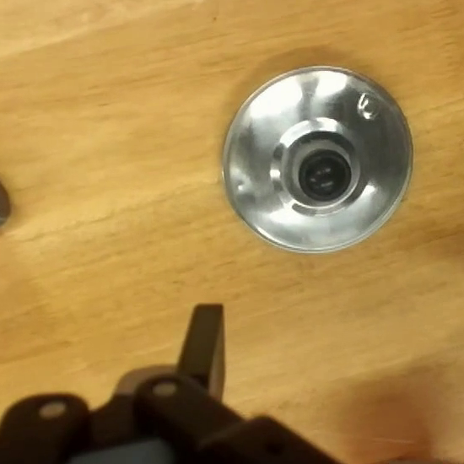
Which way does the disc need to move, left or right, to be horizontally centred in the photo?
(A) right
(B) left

(B) left

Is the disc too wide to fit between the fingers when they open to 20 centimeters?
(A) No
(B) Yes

(A) No

